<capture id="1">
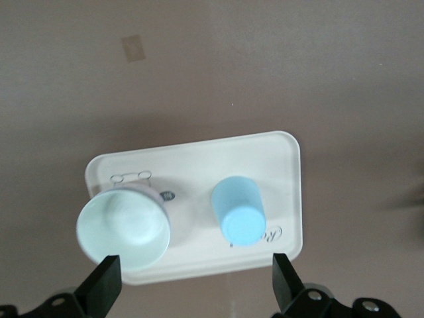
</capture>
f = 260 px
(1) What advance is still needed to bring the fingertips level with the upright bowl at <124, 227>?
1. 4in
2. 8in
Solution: 2.
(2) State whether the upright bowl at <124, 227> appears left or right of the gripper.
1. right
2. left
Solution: 2.
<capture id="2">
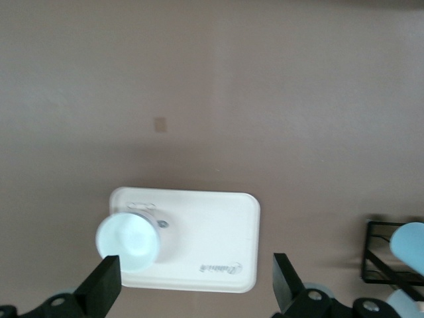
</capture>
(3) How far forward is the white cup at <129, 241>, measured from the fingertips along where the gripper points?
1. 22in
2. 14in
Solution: 2.
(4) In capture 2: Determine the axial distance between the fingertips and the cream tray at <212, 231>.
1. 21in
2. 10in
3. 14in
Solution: 3.
